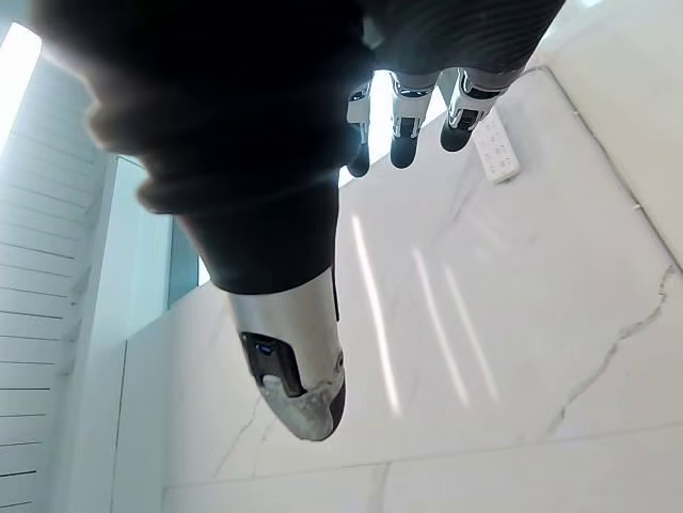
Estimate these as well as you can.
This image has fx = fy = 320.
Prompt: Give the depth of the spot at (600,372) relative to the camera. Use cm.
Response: About 57.1 cm.

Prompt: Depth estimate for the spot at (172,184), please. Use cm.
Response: About 6.0 cm.

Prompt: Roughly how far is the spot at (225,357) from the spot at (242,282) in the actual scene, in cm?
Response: About 125.7 cm.

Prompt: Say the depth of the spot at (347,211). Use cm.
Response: About 103.5 cm.

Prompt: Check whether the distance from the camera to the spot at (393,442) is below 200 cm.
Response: Yes.

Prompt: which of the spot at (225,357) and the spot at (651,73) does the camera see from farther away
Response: The spot at (225,357).

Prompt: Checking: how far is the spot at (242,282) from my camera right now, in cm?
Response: About 6.7 cm.

